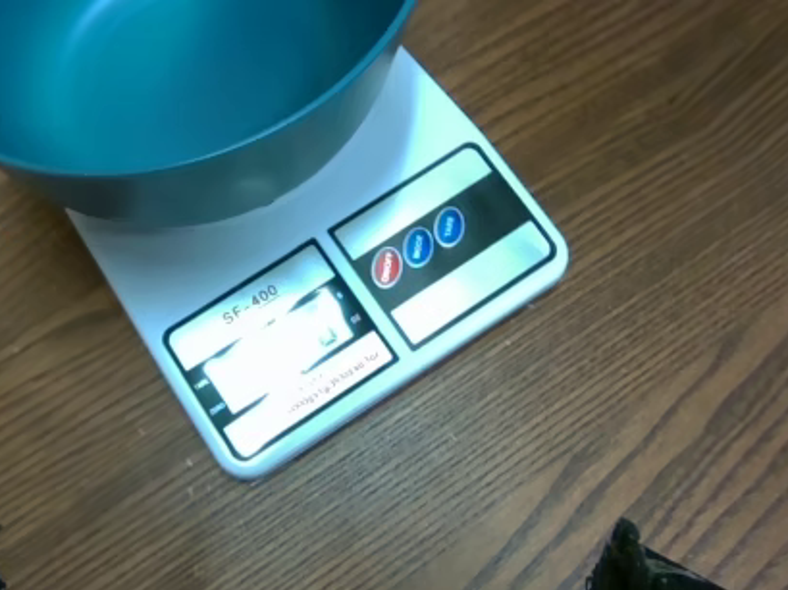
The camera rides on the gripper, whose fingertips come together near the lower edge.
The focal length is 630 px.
**Question:** What is the depth gap between the gripper fingertips and the scale at 299,301, along the approach direction only? Tell me briefly.
**Answer:** I'd say 0.144 metres.

